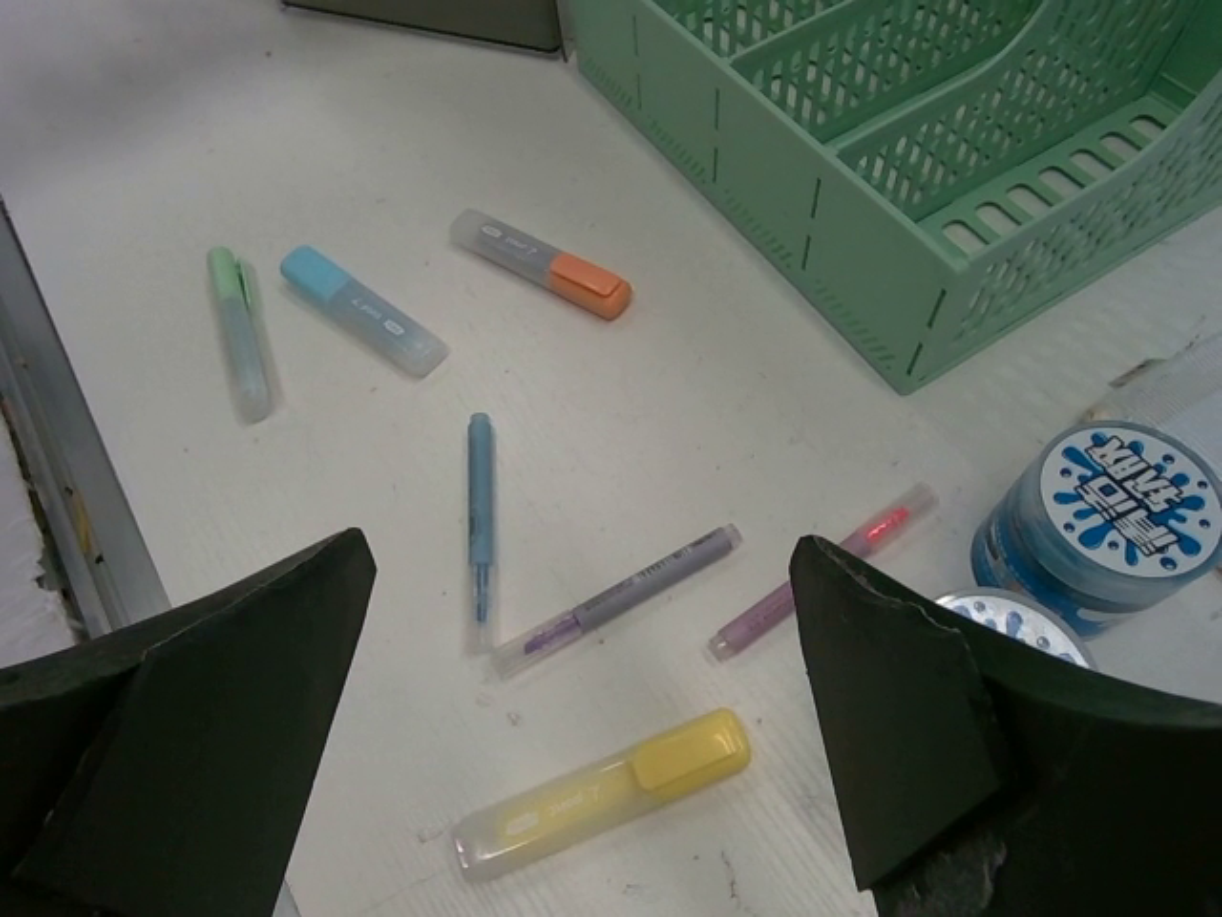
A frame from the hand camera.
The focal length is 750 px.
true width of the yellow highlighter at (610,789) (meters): 0.024
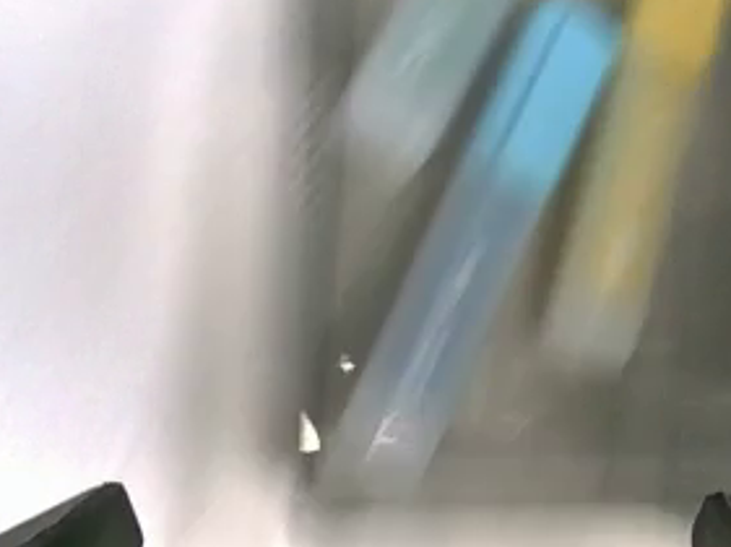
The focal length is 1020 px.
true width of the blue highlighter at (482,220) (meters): 0.025
